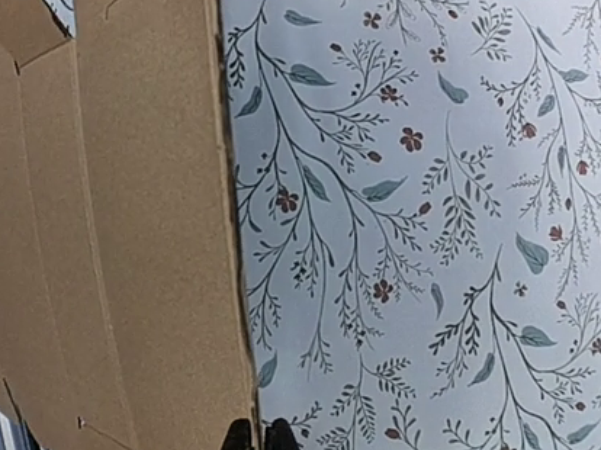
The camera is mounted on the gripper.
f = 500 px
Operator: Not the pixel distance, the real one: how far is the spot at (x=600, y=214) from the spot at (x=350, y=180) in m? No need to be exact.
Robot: 0.20
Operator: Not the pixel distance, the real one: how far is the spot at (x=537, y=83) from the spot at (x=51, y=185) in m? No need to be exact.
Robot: 0.34
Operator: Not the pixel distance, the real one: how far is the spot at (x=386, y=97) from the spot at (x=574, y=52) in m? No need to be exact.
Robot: 0.17
